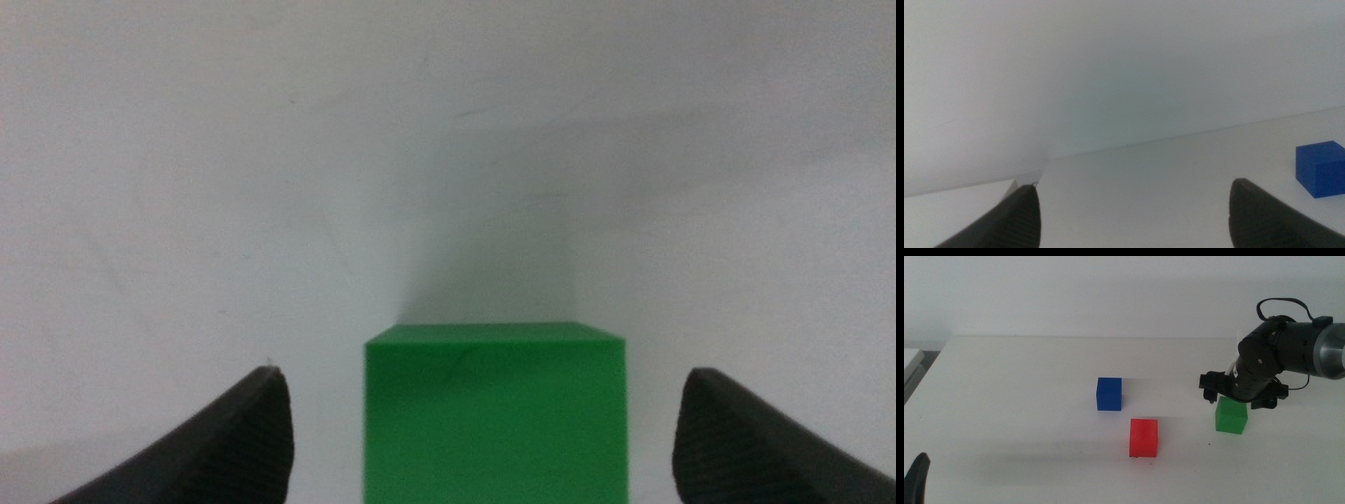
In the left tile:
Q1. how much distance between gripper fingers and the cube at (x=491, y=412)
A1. 0.2 inches

